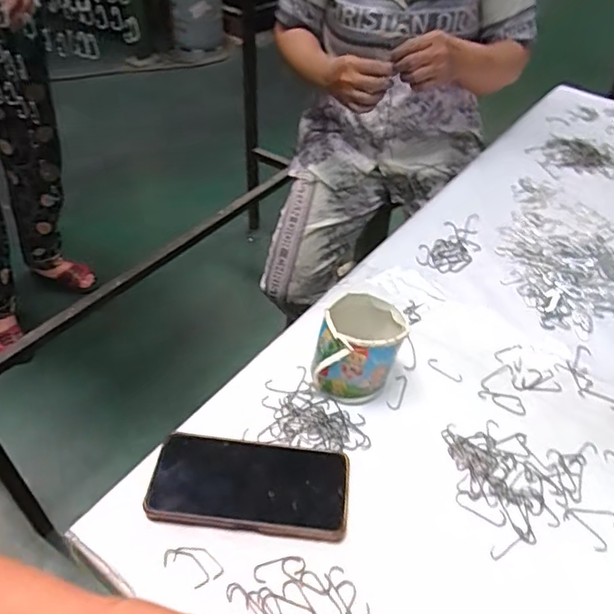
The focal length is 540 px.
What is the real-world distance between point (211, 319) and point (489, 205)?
1.15 metres

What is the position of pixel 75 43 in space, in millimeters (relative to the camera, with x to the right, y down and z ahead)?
(-391, -444, 915)

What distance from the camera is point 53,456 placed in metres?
1.54

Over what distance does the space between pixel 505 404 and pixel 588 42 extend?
137.7 centimetres

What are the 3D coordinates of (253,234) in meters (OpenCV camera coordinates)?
(-0.215, -0.290, 2.183)

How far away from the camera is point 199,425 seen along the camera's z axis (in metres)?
0.52

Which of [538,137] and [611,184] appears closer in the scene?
[611,184]

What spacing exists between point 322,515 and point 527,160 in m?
0.75

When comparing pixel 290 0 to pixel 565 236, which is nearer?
pixel 565 236

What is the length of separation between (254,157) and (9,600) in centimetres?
187.7

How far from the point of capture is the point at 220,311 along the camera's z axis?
180.0 centimetres

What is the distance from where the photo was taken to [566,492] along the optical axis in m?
0.49

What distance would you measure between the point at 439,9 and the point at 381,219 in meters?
0.39

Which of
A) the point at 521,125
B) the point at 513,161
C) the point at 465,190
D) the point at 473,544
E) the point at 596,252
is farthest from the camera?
the point at 521,125

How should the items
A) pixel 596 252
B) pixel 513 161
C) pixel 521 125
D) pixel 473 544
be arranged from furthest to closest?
pixel 521 125 > pixel 513 161 > pixel 596 252 > pixel 473 544

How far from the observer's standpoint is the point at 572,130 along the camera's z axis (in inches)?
40.34

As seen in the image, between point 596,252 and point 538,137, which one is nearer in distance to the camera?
point 596,252

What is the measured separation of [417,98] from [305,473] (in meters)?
0.79

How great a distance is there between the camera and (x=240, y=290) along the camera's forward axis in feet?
6.03

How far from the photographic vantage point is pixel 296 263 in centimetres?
108.9

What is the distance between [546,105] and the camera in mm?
1121

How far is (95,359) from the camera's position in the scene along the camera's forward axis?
65.92 inches

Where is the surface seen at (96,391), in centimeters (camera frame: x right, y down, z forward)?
(-63.7, 25.7, 164.3)
